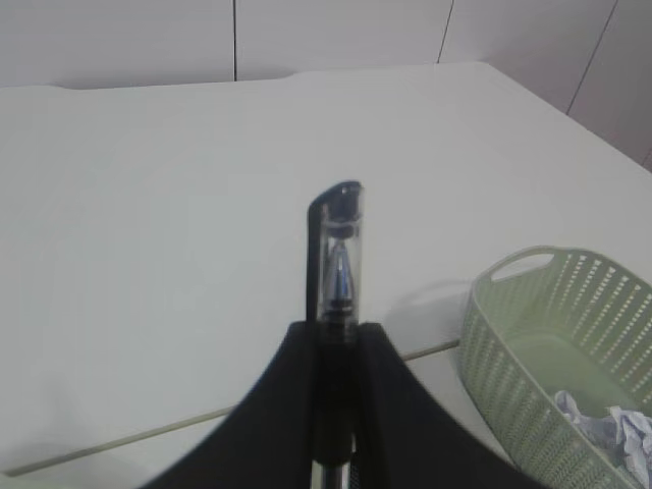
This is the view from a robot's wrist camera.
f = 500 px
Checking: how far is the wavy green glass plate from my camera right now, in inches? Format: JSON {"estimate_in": null}
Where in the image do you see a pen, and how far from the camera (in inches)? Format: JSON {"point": [334, 268], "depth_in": 4.3}
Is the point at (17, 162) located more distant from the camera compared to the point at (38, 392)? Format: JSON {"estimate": true}
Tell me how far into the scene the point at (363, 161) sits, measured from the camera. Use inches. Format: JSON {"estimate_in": 26.4}
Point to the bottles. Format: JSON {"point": null}
